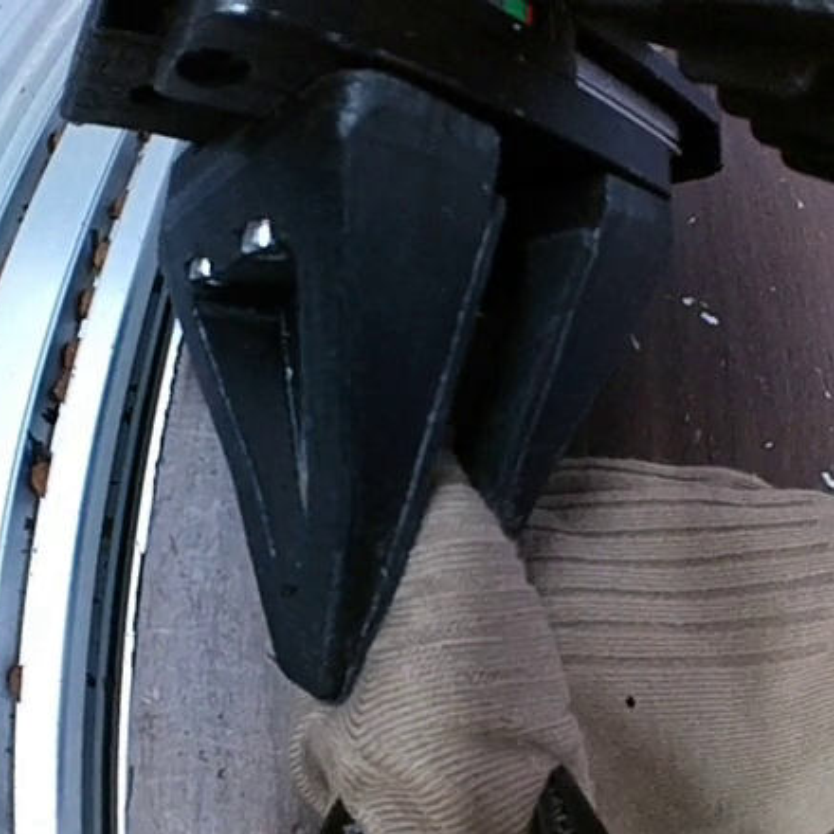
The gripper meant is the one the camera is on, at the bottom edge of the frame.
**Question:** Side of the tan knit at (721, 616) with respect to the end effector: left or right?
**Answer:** Looks like right.

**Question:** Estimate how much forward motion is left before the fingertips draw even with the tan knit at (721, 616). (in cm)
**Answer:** 3.0 cm more.

